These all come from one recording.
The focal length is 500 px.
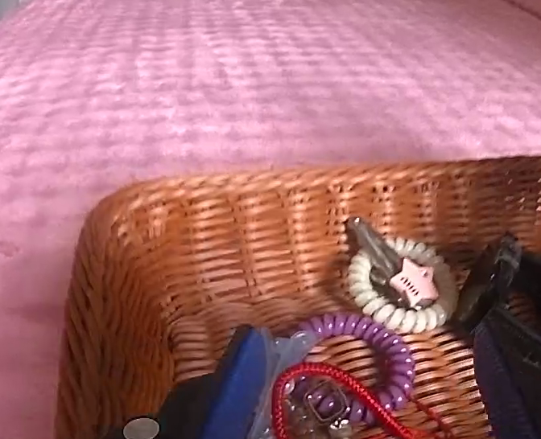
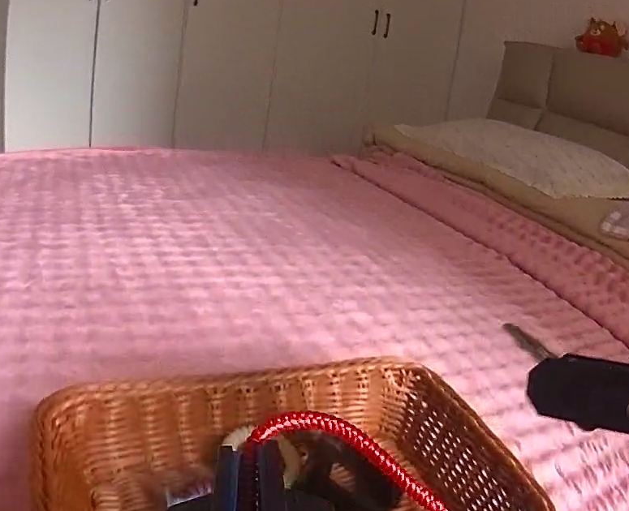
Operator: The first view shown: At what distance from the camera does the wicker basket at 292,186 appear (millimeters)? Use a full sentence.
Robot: Seen from the camera, the wicker basket at 292,186 lies at a depth of 235 mm.
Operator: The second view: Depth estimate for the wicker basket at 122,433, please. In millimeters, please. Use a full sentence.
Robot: The estimated depth of the wicker basket at 122,433 from the camera is 287 mm.
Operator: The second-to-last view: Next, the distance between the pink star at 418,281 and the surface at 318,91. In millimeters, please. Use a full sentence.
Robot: The direct distance between the pink star at 418,281 and the surface at 318,91 works out to 287 mm.
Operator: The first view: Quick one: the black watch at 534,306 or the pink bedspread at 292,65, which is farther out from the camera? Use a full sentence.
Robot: For the pink bedspread at 292,65 versus the black watch at 534,306, the deeper object is the pink bedspread.
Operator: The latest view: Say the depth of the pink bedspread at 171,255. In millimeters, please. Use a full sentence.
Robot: The pink bedspread at 171,255 lies at roughly 637 mm from the camera.
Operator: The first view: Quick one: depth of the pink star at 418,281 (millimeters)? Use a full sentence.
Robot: The pink star at 418,281 lies at roughly 218 mm from the camera.
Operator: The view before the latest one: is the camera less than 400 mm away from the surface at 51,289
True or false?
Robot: True
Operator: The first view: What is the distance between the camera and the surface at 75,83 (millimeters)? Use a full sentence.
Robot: In camera coordinates, the surface at 75,83 has a depth of 483 mm.
